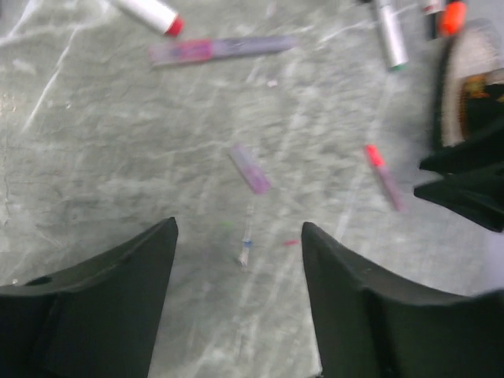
Query: Tell me whether the jaws would still fall short of the pink pen at (376, 161) once pushed 9 centimetres along their axis. Return a boolean.
Result: true
Query: How far is the purple-pink pen at (253, 173) beyond where the jaws currently end, along the gripper axis (cm)?
Result: 7.7
Query: Are the gripper and the purple-pink pen at (253, 173) aligned to within 3.1 centimetres? Return a boolean.
Result: false
Query: Does the end effector have to travel left to line up with the pink cap at (177, 25)? Return a boolean.
Result: true
Query: What direction, left or right, puts the gripper in line with the pink pen at (376, 161)?
Result: right
